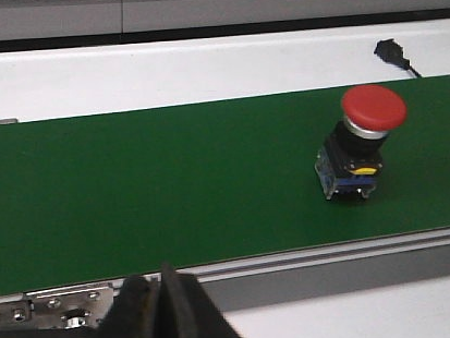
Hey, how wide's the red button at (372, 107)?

Approximately 1.5 inches.

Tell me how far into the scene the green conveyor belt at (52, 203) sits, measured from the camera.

Close to 14.4 inches.

